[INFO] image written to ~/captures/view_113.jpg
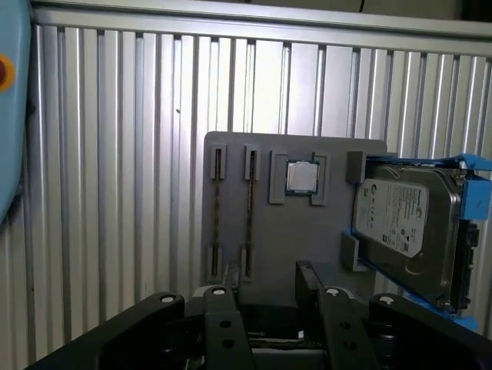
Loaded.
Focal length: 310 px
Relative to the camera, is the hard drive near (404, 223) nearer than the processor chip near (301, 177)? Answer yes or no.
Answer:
yes
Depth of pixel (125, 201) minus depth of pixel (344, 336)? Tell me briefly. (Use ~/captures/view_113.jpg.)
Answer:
Close to 25.2 cm.
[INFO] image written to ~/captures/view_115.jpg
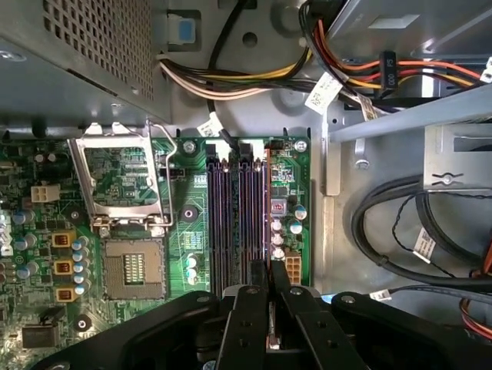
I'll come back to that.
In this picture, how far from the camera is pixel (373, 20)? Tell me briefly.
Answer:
Roughly 13.5 cm from the viewpoint.
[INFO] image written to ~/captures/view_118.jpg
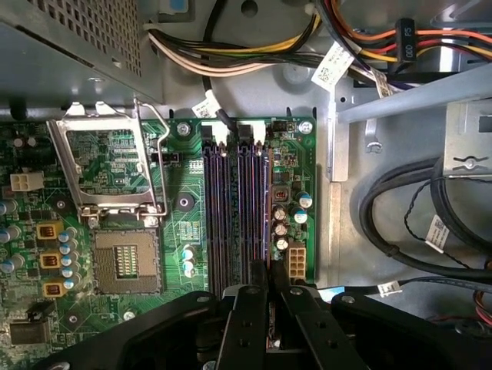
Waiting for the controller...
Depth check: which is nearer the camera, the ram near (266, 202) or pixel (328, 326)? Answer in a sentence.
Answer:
Pixel (328, 326) is nearer the lens.
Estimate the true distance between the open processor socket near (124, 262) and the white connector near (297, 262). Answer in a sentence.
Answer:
It's about 10.7 cm.
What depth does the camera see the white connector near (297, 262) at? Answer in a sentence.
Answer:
Its depth is about 18.1 cm.
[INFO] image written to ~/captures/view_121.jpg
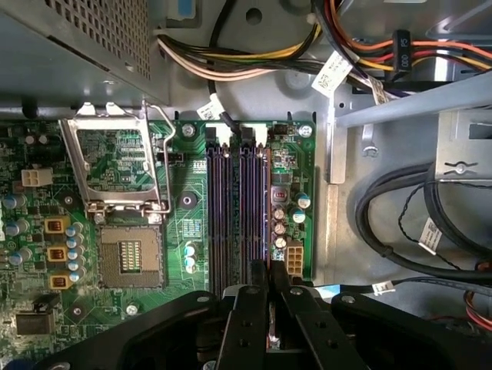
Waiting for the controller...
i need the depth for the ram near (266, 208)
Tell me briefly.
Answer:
Roughly 18.6 cm.
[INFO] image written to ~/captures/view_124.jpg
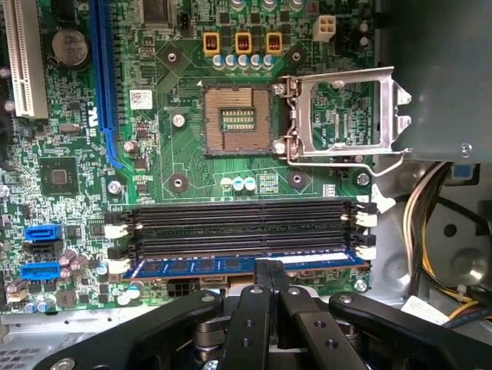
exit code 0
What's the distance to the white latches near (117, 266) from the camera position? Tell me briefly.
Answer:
Maybe 17.6 cm.
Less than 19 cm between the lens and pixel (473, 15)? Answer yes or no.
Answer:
yes
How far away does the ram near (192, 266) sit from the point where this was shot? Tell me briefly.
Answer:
Close to 17.6 cm.
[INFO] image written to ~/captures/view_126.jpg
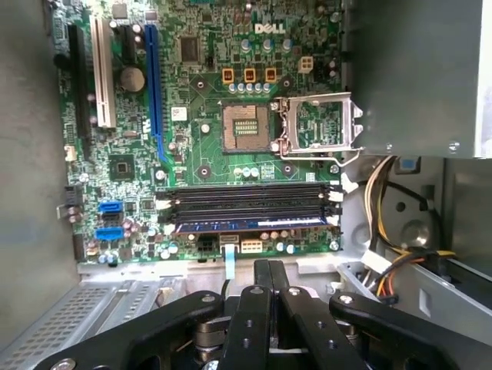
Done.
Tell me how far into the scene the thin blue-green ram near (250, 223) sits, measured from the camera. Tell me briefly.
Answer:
Somewhere near 26.3 cm.
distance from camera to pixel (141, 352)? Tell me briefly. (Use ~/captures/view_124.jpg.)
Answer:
Depth: 8.7 cm.
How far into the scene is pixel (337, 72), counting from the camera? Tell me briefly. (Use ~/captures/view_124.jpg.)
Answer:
Roughly 18.7 cm from the viewpoint.
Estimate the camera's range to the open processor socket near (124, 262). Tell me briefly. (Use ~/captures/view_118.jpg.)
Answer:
18.9 cm, roughly.
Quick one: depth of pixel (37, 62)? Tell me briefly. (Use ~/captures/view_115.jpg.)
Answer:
Close to 7.2 cm.
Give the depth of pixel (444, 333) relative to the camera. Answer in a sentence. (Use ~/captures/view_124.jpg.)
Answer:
I'd say 8.7 cm.
